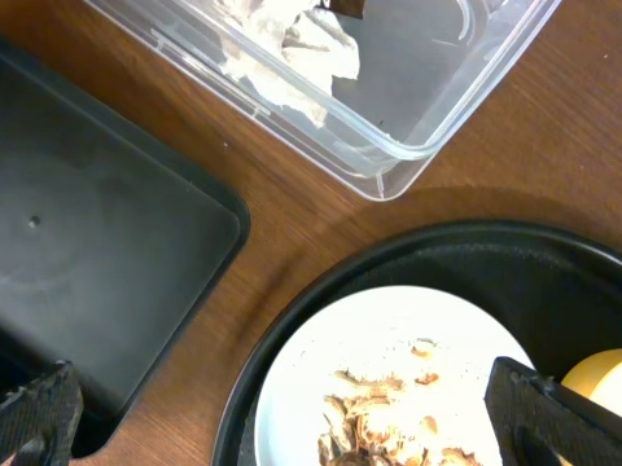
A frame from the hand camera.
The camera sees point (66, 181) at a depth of 28.3 centimeters.
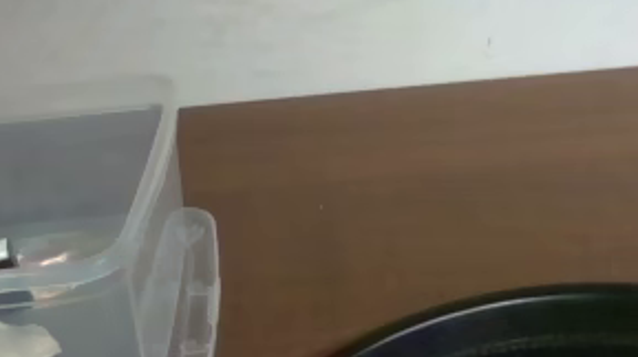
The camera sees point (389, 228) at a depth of 43.8 centimeters.
